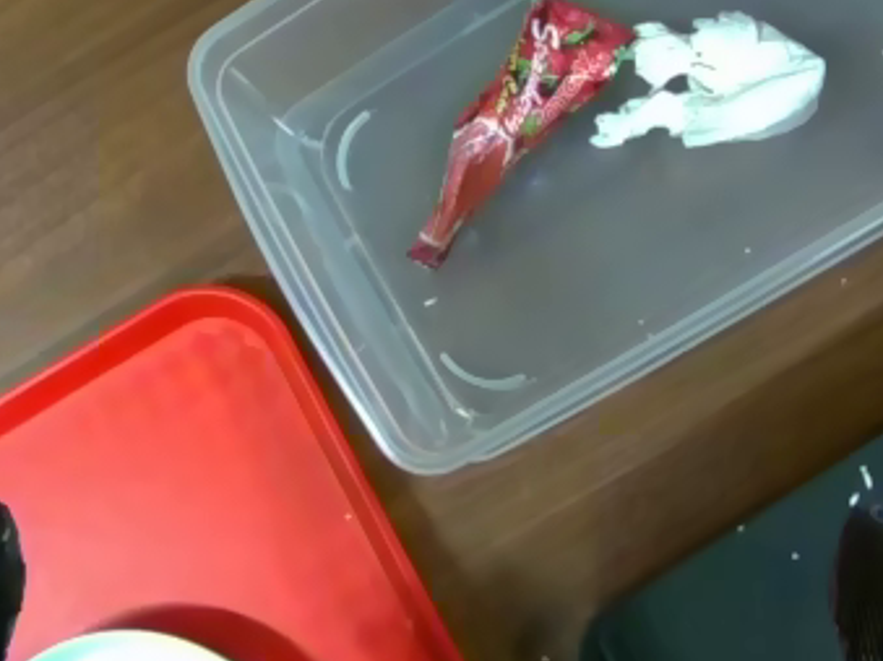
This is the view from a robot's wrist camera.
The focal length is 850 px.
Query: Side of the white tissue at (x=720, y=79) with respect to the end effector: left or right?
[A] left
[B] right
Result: [B] right
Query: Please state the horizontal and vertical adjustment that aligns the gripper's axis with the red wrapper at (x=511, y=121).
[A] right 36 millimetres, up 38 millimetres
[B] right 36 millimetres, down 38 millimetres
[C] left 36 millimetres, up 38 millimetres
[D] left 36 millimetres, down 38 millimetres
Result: [B] right 36 millimetres, down 38 millimetres
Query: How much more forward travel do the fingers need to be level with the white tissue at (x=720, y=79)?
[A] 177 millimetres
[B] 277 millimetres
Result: [B] 277 millimetres
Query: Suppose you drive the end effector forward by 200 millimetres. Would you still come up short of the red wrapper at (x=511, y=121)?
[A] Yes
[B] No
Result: [A] Yes
